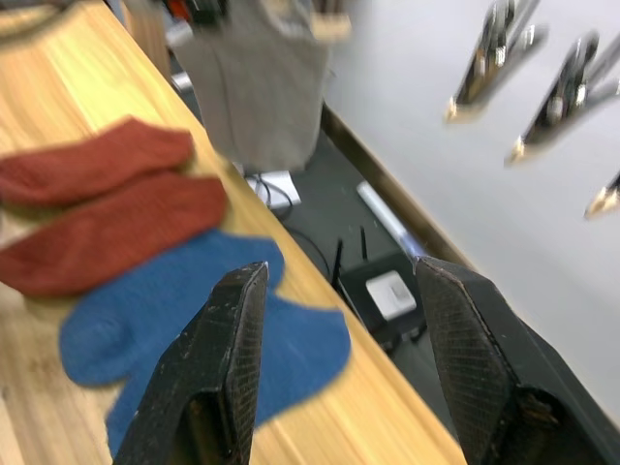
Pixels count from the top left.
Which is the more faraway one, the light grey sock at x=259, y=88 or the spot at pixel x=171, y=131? Probably the spot at pixel x=171, y=131.
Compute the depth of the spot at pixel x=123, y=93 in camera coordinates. Close to 46 cm.
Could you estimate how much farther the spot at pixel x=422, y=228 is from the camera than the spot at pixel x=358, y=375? Roughly 89 cm.
